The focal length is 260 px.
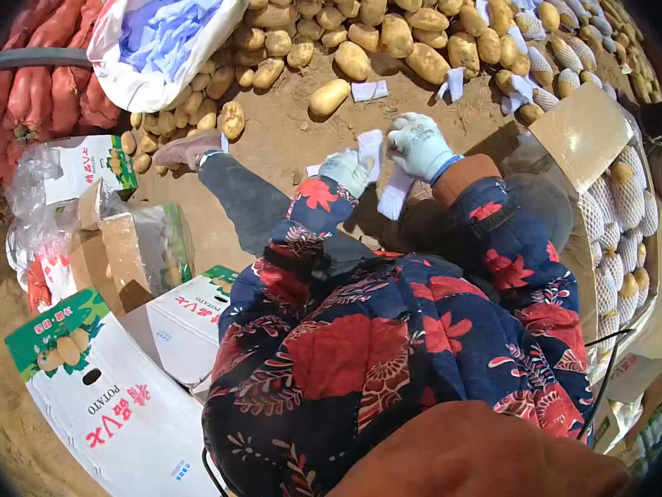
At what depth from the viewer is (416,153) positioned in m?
0.320

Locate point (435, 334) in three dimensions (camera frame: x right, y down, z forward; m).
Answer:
(0.091, 0.074, 0.200)

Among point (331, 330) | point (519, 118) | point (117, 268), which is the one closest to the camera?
point (331, 330)

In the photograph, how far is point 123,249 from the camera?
0.556 m

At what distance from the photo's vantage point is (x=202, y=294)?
67.7 cm

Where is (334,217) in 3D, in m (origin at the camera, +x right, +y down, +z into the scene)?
(0.005, -0.047, 0.382)

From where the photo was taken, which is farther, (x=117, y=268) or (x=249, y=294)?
(x=117, y=268)

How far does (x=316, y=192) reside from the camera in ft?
1.220

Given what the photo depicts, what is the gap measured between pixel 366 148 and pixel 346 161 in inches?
1.55

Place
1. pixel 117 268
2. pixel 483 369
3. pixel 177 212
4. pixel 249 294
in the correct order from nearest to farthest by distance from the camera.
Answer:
pixel 483 369 → pixel 249 294 → pixel 117 268 → pixel 177 212

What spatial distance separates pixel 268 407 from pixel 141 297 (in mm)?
685

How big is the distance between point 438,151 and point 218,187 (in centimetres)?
56.8

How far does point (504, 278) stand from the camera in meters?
0.289

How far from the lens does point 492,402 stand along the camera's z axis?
0.442 feet

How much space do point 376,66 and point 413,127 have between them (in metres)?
0.422

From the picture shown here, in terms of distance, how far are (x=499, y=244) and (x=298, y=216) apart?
29.0 cm

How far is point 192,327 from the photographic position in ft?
1.658

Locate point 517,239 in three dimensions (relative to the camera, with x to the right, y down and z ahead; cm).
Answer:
(23.5, -1.2, 25.7)

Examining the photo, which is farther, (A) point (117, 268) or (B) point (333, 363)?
(A) point (117, 268)

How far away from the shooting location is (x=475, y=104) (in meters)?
0.545

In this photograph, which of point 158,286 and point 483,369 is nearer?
point 483,369

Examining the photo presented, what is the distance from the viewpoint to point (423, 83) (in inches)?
22.29

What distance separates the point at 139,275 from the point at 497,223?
846 millimetres
